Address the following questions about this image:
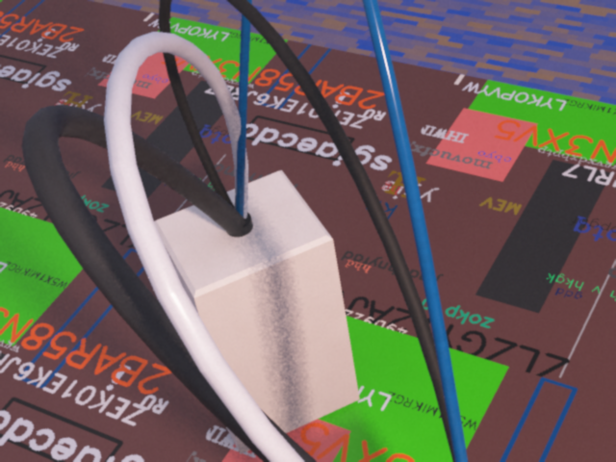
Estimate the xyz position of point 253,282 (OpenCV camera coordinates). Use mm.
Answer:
(-24, 23, 501)

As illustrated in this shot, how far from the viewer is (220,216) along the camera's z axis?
494mm

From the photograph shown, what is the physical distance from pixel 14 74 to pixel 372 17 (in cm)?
62.2

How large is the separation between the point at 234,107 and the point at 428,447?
0.682ft

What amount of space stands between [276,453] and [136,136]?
184 mm

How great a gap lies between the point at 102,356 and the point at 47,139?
33.5cm

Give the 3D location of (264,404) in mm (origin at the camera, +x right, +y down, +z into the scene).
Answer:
(-22, 85, 554)

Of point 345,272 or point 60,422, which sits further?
point 345,272

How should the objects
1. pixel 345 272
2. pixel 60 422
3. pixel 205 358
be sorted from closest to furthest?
pixel 205 358 < pixel 60 422 < pixel 345 272

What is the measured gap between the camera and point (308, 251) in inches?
19.87

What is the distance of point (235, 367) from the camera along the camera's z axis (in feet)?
1.736

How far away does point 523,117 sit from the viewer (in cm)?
73.8

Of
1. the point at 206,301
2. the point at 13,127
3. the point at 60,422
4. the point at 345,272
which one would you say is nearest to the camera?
the point at 206,301

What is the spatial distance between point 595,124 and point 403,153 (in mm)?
460

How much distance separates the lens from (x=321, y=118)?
349mm

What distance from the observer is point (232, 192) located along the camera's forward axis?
53.7cm

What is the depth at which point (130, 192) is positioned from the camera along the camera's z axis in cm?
25.0

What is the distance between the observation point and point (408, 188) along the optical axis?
29.7 cm

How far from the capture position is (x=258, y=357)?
20.95 inches

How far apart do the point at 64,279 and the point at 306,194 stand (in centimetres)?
15.8

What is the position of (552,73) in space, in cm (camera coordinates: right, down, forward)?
(47.0, -30.2, 216.5)

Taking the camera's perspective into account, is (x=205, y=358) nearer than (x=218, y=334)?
Yes

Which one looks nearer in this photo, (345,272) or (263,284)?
(263,284)
